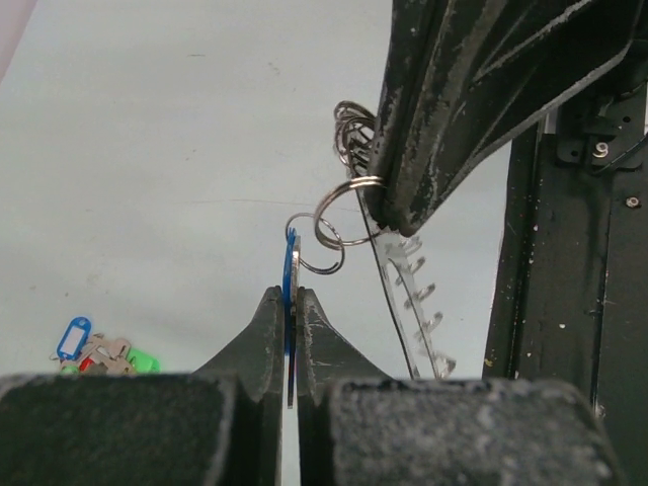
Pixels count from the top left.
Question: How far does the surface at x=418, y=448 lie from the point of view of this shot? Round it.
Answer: 3 centimeters.

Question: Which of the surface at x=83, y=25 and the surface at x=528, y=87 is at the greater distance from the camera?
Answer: The surface at x=83, y=25.

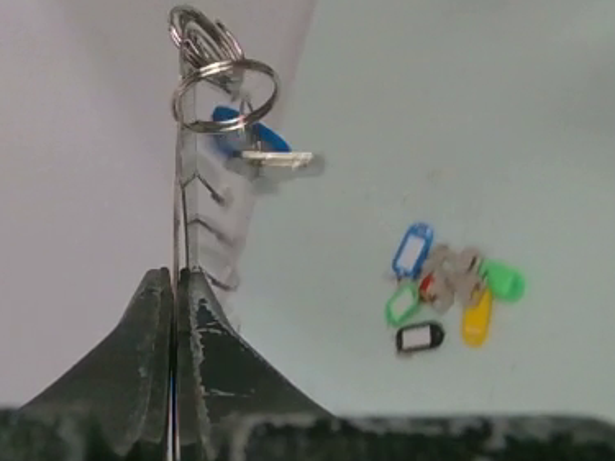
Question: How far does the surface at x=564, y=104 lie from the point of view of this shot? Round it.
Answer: 55 centimeters.

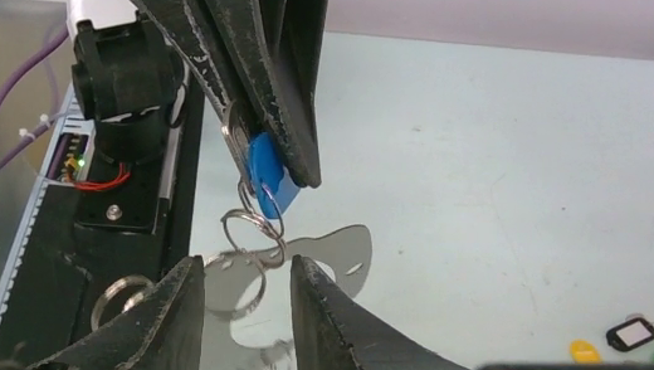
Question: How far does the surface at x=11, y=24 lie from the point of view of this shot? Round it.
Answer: 63 centimeters.

